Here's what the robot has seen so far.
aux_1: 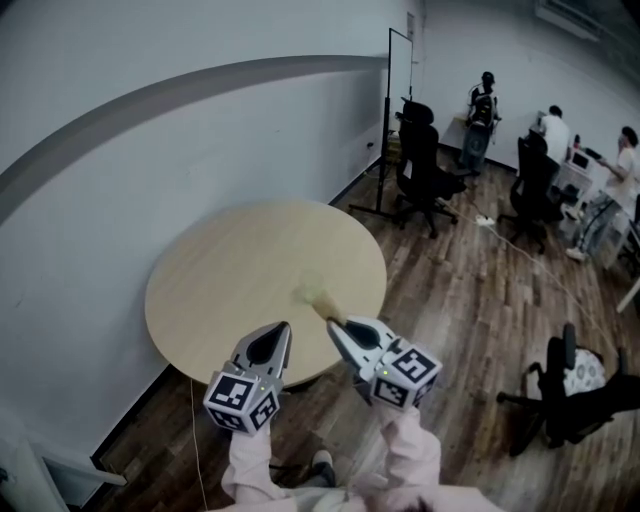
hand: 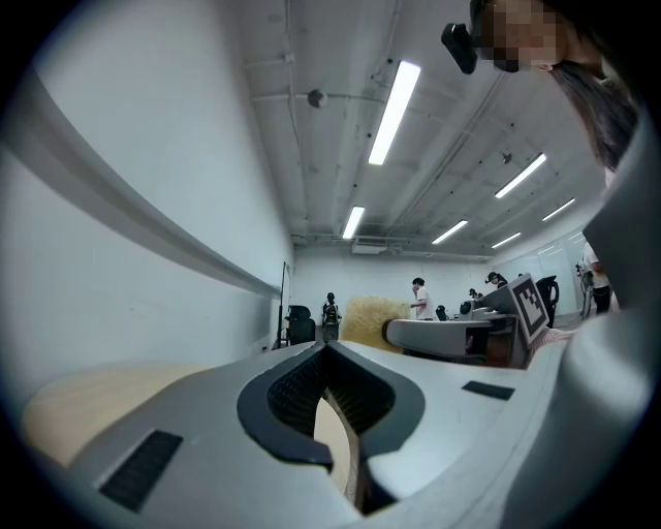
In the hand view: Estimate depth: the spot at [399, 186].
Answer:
2.63 m
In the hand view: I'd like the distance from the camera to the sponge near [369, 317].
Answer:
0.15 m
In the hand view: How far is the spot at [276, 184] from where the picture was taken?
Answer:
2.31 m
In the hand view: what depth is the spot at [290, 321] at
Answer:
1.76 m
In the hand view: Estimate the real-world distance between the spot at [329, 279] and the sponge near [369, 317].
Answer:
4.10 m
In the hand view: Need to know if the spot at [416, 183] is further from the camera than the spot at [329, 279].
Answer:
nope
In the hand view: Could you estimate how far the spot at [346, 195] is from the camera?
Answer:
2.90 m
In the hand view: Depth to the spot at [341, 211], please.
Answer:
3.35 m
